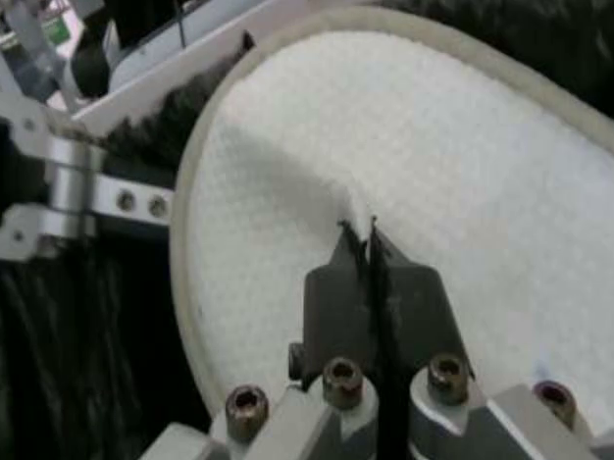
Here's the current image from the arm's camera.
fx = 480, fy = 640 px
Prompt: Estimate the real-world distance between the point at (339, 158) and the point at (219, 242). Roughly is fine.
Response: 4 centimeters

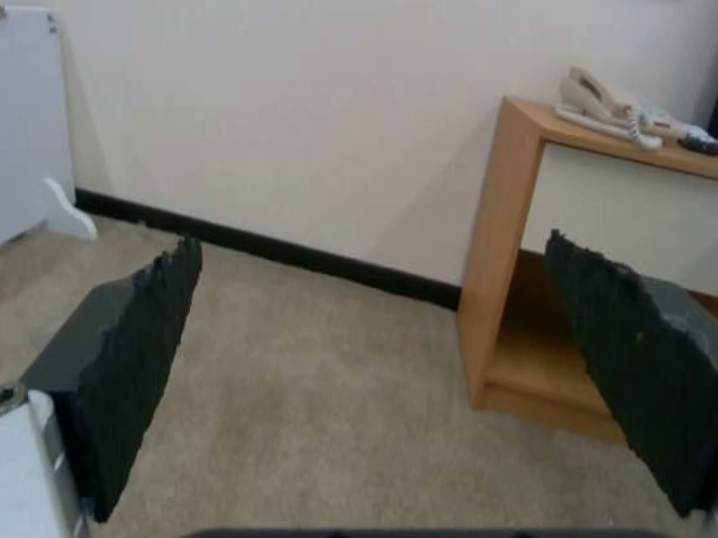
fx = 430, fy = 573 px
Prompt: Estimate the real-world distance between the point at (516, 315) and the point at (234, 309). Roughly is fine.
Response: 66 centimeters

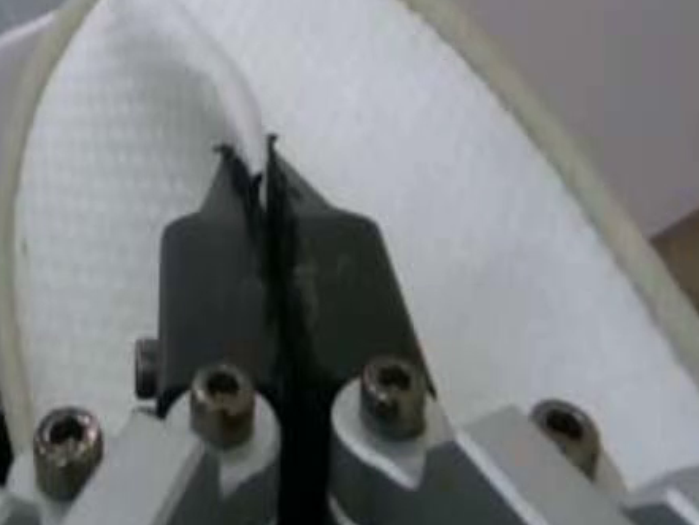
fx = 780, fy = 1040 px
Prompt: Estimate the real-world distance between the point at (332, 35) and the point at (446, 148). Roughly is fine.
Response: 3 centimeters

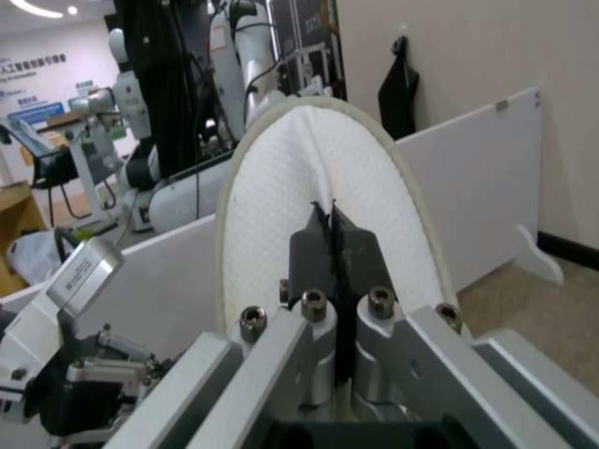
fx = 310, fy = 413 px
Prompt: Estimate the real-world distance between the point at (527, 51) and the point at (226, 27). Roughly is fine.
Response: 98 centimeters

